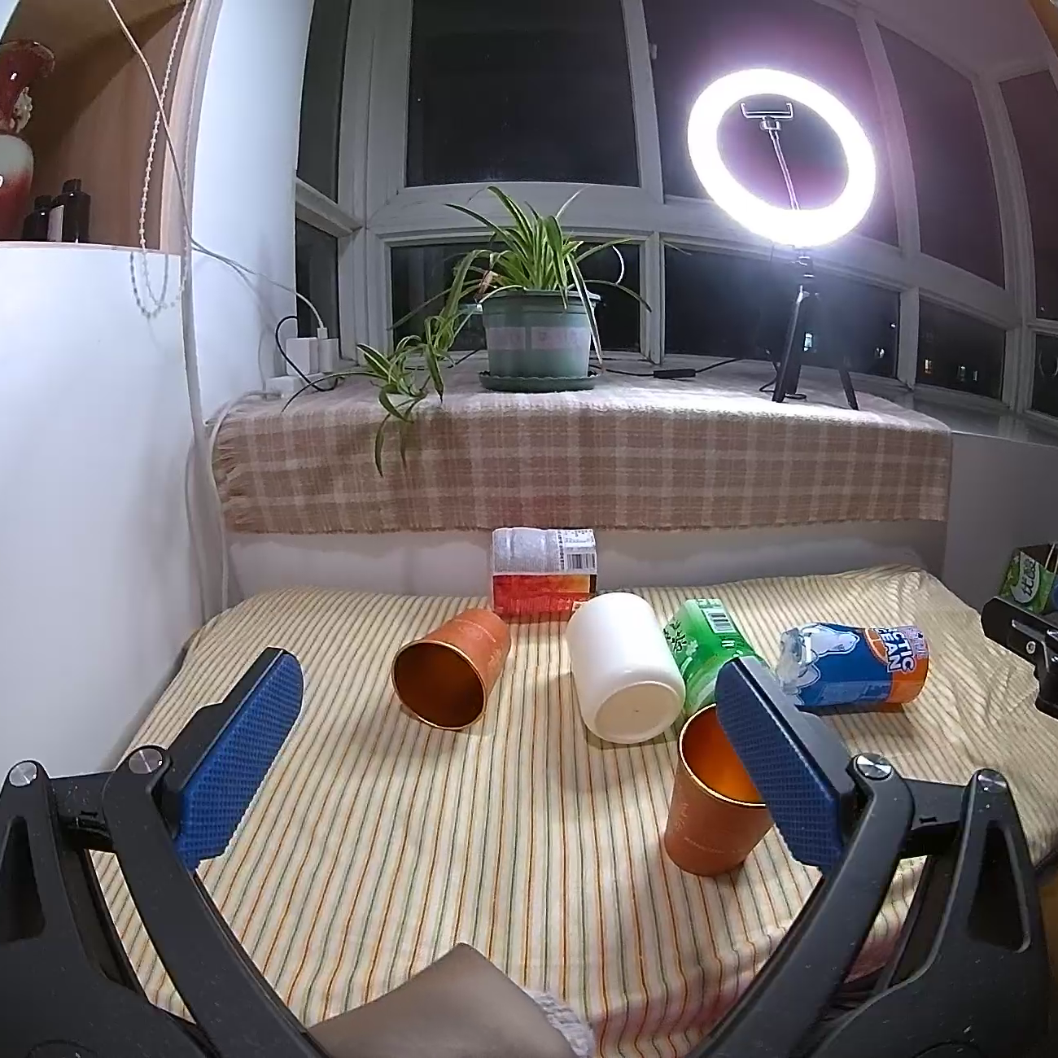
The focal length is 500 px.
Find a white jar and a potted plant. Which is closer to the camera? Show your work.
White jar: pixel (622, 662), depth ≈ 30.2 cm
Potted plant: pixel (531, 288), depth ≈ 52.0 cm
Depths: 30.2 < 52.0
Answer: white jar
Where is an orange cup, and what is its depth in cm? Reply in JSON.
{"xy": [445, 674], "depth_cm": 37.1}
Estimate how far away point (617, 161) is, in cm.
99.2
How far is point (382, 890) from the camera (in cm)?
20.8
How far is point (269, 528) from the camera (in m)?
0.520
